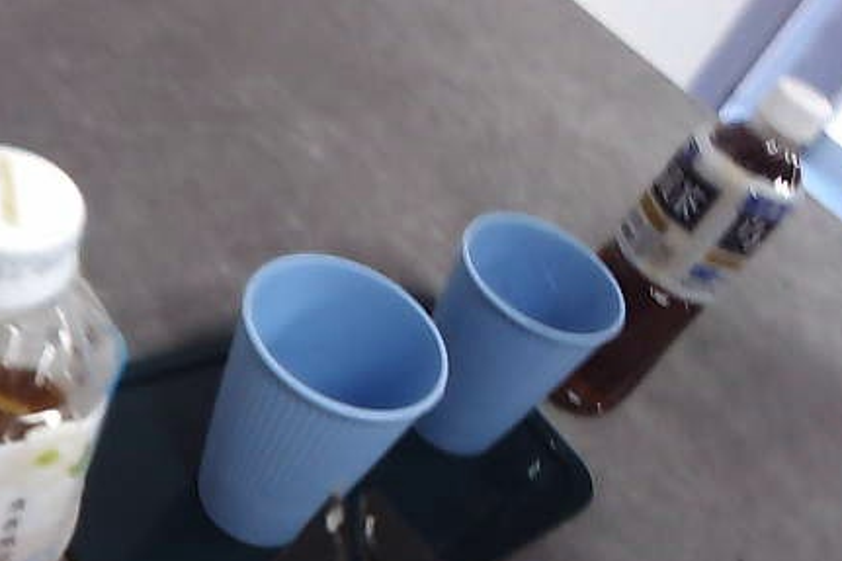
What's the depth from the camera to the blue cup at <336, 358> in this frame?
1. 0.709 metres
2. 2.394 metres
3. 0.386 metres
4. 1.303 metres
3
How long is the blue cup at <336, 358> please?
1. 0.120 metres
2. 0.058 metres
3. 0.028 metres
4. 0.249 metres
1
